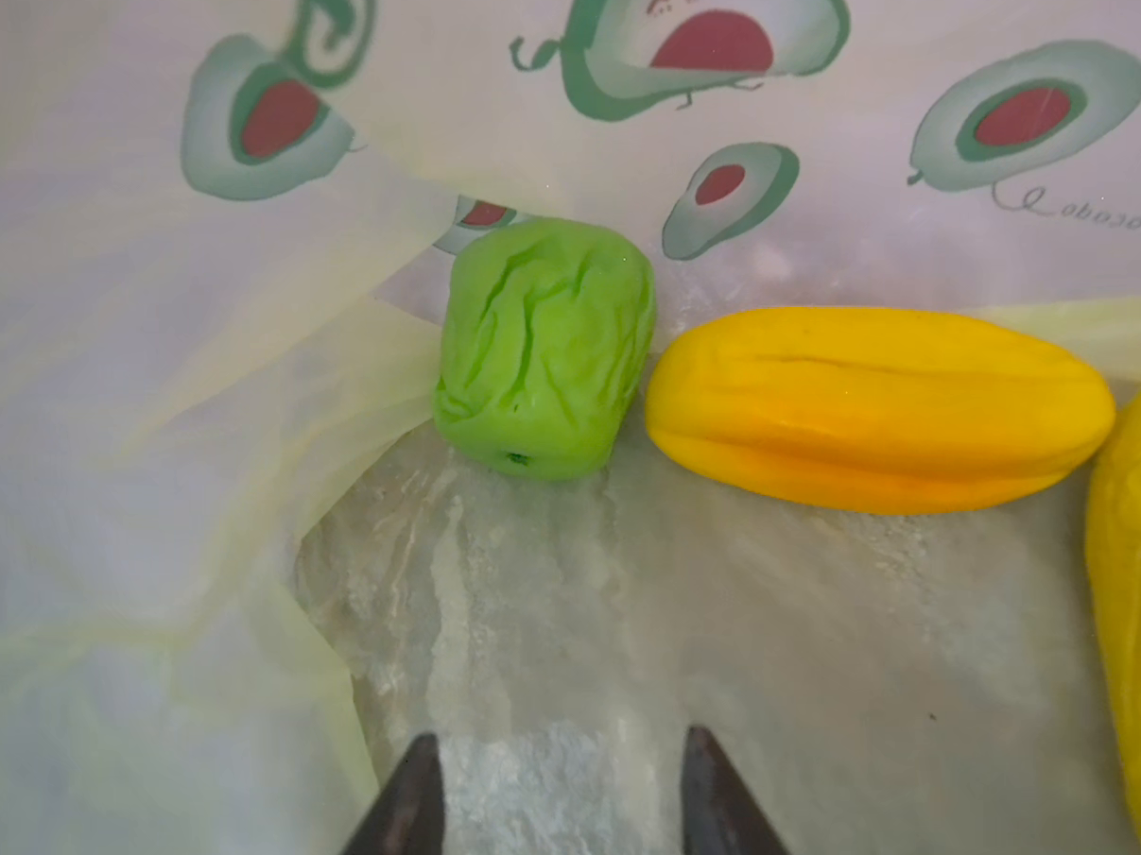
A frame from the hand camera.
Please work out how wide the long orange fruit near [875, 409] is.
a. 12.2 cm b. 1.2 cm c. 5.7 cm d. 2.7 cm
c
